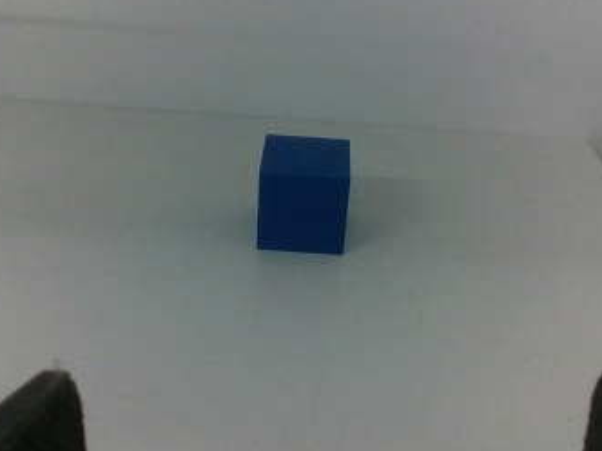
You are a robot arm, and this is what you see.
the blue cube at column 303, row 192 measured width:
50mm.
